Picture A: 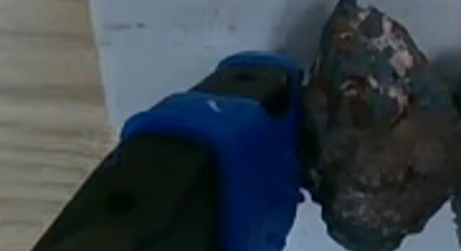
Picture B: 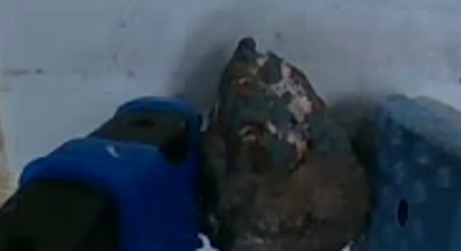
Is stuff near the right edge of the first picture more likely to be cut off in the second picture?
No
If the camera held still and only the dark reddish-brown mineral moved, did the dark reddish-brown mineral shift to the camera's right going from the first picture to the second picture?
No
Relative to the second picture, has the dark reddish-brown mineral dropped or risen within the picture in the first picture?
Risen
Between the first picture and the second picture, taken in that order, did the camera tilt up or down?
Up
